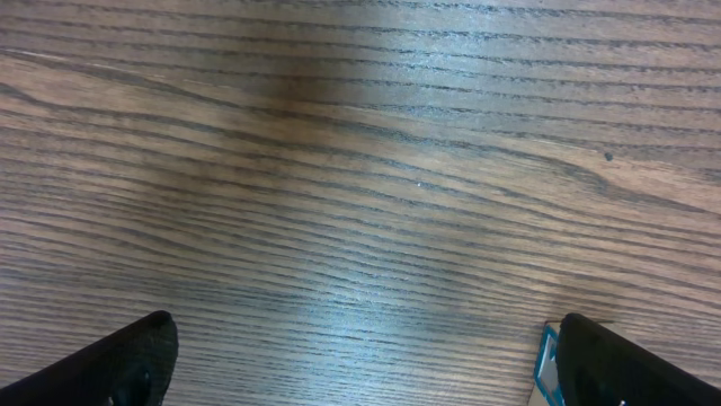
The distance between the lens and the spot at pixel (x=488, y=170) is 130mm.
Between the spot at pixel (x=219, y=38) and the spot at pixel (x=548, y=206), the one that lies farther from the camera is the spot at pixel (x=548, y=206).
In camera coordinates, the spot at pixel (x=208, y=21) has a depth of 113mm.
